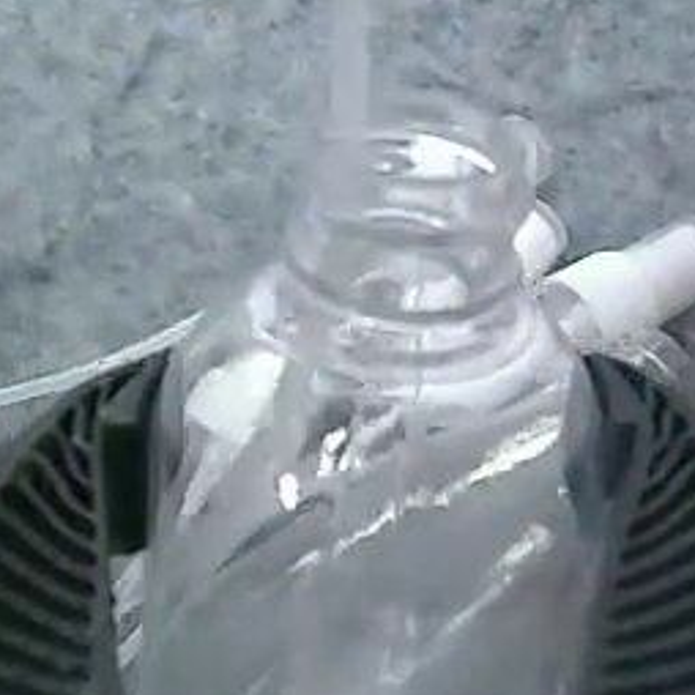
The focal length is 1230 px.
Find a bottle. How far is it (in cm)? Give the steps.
Pixel: (370, 567)
Edges: (157, 459), (578, 459)
Size in the image = 578 - 157 = 421 px
Real size ≈ 4.3 cm
Depth = focal length × real size / size in the image = 1230 × 4.3 / 421 = 12.6 cm
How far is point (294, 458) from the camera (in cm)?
12.4
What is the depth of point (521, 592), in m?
0.12
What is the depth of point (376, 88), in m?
0.29
